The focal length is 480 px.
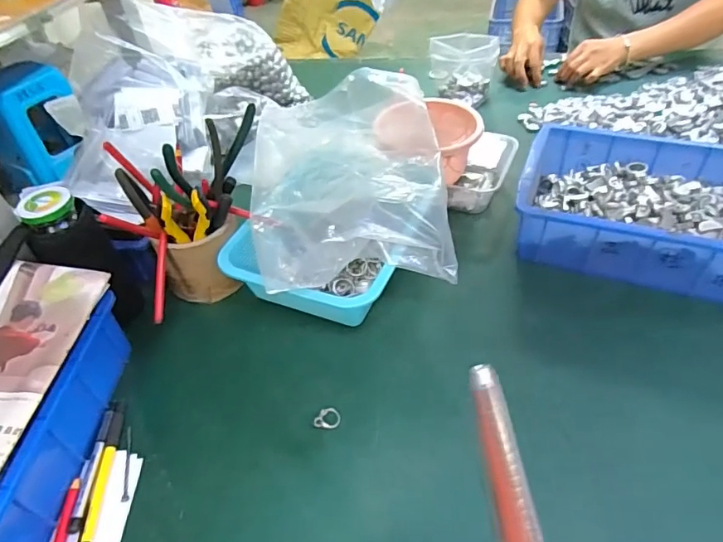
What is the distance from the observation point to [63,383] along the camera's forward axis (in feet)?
1.337

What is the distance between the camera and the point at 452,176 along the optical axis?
0.660 metres

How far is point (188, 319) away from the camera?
1.862 ft

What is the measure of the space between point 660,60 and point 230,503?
1053 mm

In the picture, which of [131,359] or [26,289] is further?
[131,359]

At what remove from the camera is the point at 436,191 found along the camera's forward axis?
48.9cm

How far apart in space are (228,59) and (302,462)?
28.75 inches

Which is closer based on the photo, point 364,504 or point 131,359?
point 364,504

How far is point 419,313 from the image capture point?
54.4cm

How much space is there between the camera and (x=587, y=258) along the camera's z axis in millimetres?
555

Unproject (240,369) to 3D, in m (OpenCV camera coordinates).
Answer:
(-0.129, 0.105, 0.514)

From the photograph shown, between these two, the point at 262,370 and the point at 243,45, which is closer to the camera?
the point at 262,370

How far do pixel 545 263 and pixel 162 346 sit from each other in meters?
0.461

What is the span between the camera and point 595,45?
2.794 ft

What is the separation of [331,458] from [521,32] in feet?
2.928

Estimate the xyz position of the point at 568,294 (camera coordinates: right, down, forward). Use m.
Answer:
(0.240, 0.027, 0.555)

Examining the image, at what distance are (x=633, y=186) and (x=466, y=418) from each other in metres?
0.366

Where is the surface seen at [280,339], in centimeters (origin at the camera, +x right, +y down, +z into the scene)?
(-9.0, 7.6, 53.2)

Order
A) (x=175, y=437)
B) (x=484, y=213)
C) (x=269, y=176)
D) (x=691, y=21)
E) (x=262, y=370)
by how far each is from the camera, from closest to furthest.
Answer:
(x=175, y=437) < (x=262, y=370) < (x=269, y=176) < (x=484, y=213) < (x=691, y=21)

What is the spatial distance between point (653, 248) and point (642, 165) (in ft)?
0.512

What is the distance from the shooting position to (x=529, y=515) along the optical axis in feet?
0.635

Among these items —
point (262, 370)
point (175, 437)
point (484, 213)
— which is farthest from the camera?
point (484, 213)

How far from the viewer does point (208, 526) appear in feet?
1.306
